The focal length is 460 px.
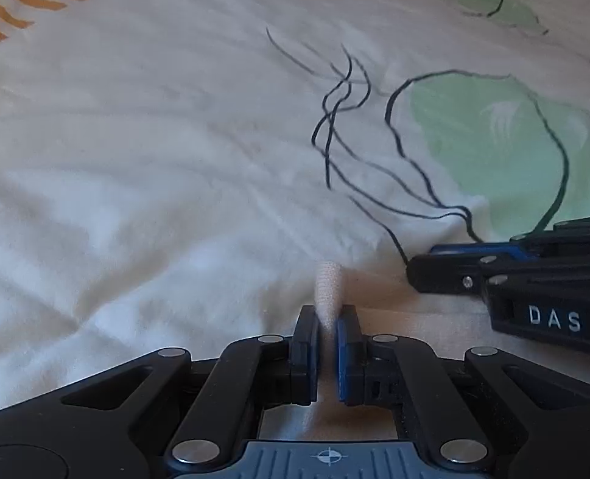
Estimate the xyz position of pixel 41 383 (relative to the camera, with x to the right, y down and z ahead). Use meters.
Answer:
(-0.075, 0.043, 0.114)

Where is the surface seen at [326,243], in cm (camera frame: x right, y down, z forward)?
(1.2, 0.1, 18.3)

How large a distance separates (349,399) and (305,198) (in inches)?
4.50

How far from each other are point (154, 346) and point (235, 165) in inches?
3.92

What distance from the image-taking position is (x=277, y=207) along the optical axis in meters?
0.192

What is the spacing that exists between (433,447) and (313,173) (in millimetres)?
171

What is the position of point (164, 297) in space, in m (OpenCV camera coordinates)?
(-0.044, 0.020, 0.147)

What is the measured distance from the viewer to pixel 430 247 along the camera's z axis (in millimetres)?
196

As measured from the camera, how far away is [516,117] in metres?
0.340

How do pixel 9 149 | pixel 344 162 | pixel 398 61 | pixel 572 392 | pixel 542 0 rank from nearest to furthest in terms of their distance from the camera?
pixel 572 392, pixel 9 149, pixel 344 162, pixel 398 61, pixel 542 0

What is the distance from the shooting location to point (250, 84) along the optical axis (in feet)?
0.884

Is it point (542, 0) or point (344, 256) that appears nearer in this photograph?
point (344, 256)

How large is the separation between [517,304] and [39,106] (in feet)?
0.777

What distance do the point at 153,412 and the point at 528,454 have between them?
63 mm

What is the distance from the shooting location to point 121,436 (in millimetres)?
64

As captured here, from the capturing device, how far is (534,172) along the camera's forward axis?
0.264 m

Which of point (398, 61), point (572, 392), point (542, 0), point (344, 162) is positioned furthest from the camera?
point (542, 0)

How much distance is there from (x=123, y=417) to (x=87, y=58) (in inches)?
9.93

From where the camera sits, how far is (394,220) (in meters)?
0.205

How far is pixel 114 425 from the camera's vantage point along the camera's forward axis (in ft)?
0.218

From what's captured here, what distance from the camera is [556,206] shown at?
24.3 cm

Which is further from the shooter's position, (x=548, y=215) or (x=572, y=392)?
(x=548, y=215)

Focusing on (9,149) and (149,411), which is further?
(9,149)
